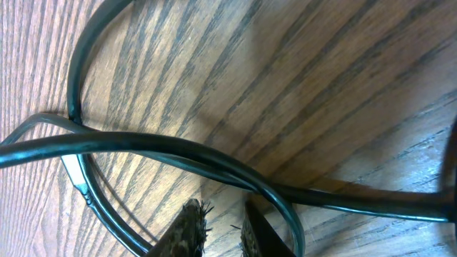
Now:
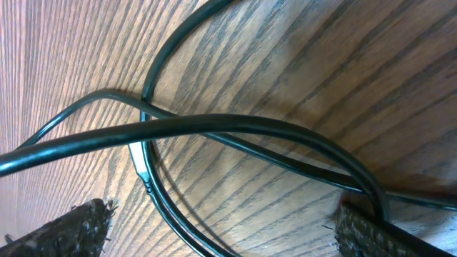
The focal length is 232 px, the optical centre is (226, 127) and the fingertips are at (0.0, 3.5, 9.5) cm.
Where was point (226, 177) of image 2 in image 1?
[172, 189]
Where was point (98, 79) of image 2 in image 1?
[29, 89]
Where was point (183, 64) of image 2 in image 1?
[110, 71]
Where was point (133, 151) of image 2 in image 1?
[67, 165]
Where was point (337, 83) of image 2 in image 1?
[263, 86]
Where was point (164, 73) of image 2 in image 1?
[93, 80]
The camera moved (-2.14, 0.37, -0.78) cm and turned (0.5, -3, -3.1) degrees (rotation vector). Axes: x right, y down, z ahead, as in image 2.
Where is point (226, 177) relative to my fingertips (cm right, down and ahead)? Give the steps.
Same point in image 1: (172, 189)
Lens distortion: small
Without the rotation = (172, 189) rotated by (-0.5, 3, 3.1) degrees = (181, 188)
Parallax in x = 181 - 226 = -45 px
Pixels from centre = 181 - 226 = -45 px
Depth = (focal length * move right - pixels from centre * move ahead) / parallax = (232 * (-2.14) - (-45) * (-0.78)) / (-45) = (-496.48 - 35.1) / (-45) = -531.58 / (-45) = 11.8 cm
Right of the camera = (x - centre x) * depth / focal length = (226 - 226) * 11.8 / 232 = 0.0 cm
Down from the camera = (y - centre y) * depth / focal length = (177 - 127) * 11.8 / 232 = 2.5 cm
From the fingertips = (right, down, depth) - fingertips = (0.0, 2.5, 11.8) - (0.0, 3.5, 9.5) = (0.0, -1.0, 2.3) cm
Would the fingertips close on that exact spot? no
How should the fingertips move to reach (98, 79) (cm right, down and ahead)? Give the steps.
Same point in image 1: (29, 89)
Lens distortion: small
Without the rotation = (29, 89) rotated by (-0.5, 3, 3.1) degrees = (51, 83)
Parallax in x = 51 - 98 = -47 px
Pixels from centre = 51 - 226 = -175 px
Depth = (focal length * move right - pixels from centre * move ahead) / parallax = (232 * (-2.14) - (-175) * (-0.78)) / (-47) = (-496.48 - 136.5) / (-47) = -632.98 / (-47) = 13.5 cm
Right of the camera = (x - centre x) * depth / focal length = (98 - 226) * 13.5 / 232 = -7.4 cm
Down from the camera = (y - centre y) * depth / focal length = (79 - 127) * 13.5 / 232 = -2.8 cm
From the fingertips = (right, down, depth) - fingertips = (-7.4, -2.8, 13.5) - (0.0, 3.5, 9.5) = (-7.4, -6.3, 4.0) cm
Would the fingertips close on that exact spot? no
